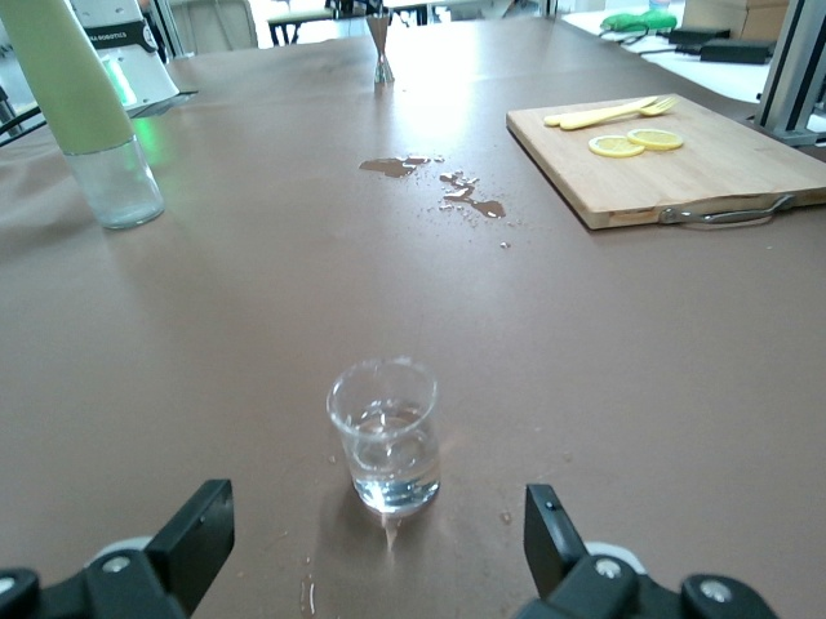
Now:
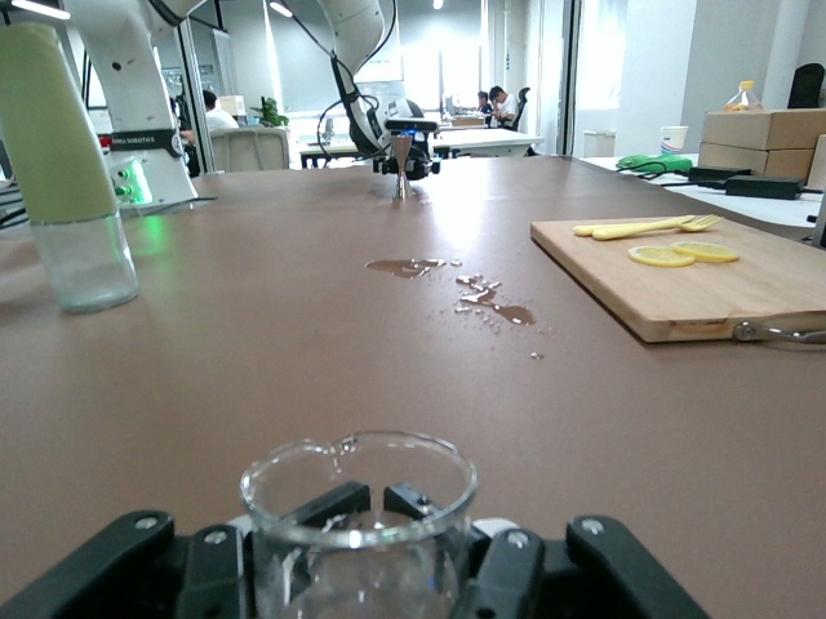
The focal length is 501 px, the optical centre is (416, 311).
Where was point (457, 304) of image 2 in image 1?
[441, 202]
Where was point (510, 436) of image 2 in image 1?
[482, 309]
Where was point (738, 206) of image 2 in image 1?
[706, 78]
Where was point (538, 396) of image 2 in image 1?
[504, 278]
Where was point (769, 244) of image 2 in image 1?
[715, 127]
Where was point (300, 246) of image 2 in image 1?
[294, 148]
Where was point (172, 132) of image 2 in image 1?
[142, 23]
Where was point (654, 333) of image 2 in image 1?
[597, 221]
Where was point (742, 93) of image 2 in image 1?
out of view
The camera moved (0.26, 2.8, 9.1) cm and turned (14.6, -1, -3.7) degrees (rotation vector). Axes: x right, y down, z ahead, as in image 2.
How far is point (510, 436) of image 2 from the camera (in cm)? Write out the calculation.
In image 1: (482, 309)
Lens distortion: small
Without the rotation = (482, 309) rotated by (-14.6, 1, 3.7) degrees = (489, 444)
Shift in x = 489 - 510 = -21 px
Pixels from centre = 489 - 416 = 73 px
Depth = (focal length · move right - pixels from centre · move ahead) / shift = (501 · 0.26 - 73 · 9.1) / (-21) = (130.26 - 664.3) / (-21) = -534.04 / (-21) = 25.4 cm
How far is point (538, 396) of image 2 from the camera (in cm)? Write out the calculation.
In image 1: (504, 278)
Lens distortion: small
Without the rotation = (504, 278) rotated by (-14.6, 1, 3.7) degrees = (512, 413)
Shift in x = 512 - 538 = -26 px
Pixels from centre = 512 - 416 = 96 px
Depth = (focal length · move right - pixels from centre · move ahead) / shift = (501 · 0.26 - 96 · 9.1) / (-26) = (130.26 - 873.6) / (-26) = -743.34 / (-26) = 28.6 cm
